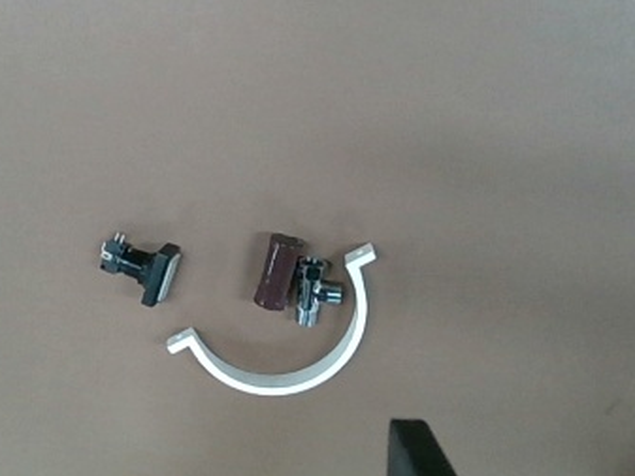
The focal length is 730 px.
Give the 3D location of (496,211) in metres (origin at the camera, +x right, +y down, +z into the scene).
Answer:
(0.150, -0.024, 0.647)

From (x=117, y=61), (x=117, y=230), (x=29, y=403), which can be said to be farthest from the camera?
(x=29, y=403)

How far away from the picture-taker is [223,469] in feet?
2.310

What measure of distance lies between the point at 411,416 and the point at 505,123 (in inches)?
10.98

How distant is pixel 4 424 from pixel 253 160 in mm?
349

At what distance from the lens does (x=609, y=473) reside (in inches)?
28.79

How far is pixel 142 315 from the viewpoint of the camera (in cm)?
65.2

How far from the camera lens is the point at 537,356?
2.264ft

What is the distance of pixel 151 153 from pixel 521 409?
1.334 feet

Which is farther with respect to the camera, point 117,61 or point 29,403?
point 29,403

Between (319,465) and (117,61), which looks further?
(319,465)

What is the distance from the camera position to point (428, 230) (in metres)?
0.647

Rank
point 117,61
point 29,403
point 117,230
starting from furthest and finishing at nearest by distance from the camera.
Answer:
point 29,403, point 117,230, point 117,61

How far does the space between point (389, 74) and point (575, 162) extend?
6.86 inches

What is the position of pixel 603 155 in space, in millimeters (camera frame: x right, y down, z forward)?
(236, -70, 639)

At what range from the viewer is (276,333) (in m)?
0.667

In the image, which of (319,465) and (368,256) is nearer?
(368,256)

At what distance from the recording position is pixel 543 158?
2.088ft

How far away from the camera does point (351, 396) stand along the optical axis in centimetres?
69.0

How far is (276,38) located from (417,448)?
49.5 centimetres

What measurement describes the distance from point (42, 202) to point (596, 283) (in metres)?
0.488

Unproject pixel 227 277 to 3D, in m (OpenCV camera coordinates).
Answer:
(-0.081, 0.034, 0.647)

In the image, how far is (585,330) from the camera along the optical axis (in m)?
0.686
